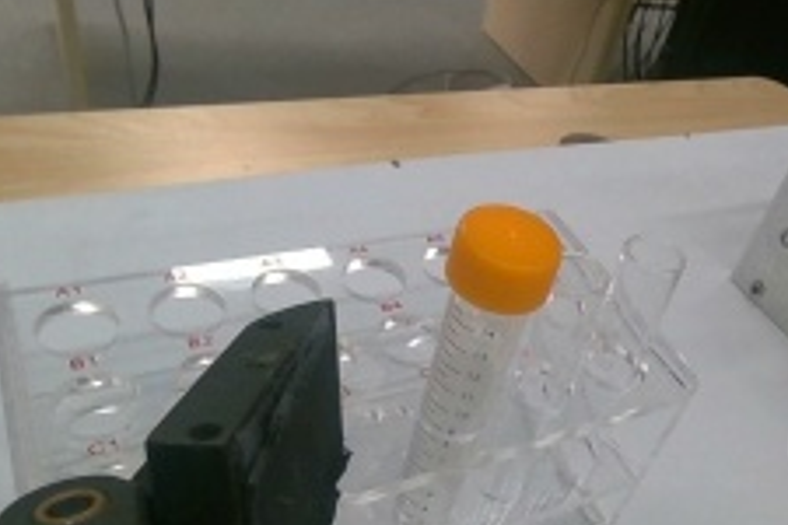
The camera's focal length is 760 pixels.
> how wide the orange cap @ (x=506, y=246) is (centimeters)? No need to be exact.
2 cm.
